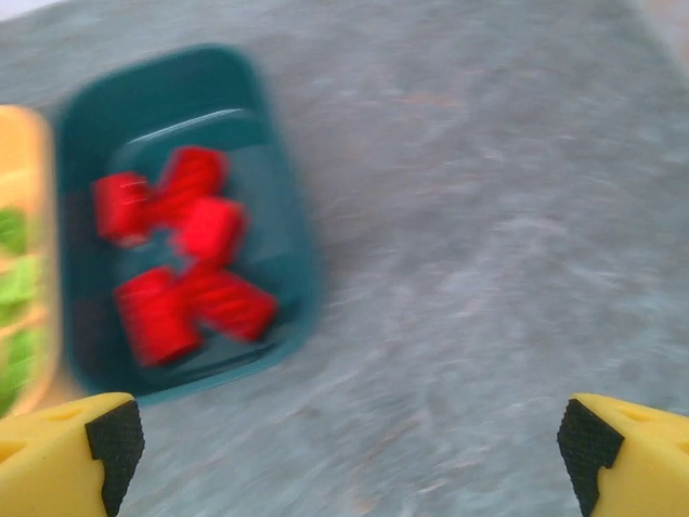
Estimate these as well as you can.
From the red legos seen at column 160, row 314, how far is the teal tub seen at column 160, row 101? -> 17.3cm
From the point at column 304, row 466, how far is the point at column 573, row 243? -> 24.0cm
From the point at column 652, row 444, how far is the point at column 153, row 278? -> 30.0cm
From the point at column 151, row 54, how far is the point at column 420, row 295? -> 34.3cm
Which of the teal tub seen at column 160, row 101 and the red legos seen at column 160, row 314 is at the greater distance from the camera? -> the teal tub
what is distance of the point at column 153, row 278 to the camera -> 30.2cm
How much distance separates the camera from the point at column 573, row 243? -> 29.9cm
